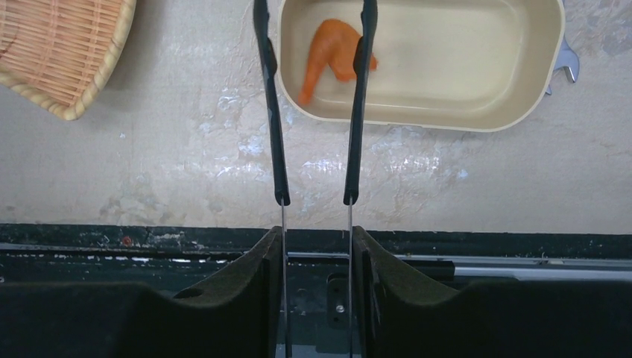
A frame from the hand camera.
Operator: Compute the depth of the wicker tray at 62,35 in camera coordinates. Give it in cm. Digits only.
Robot: 25.6
Operator: For alignment with the wicker tray at 62,35, is a rightward move of the end effector required? (yes/no)
Robot: no
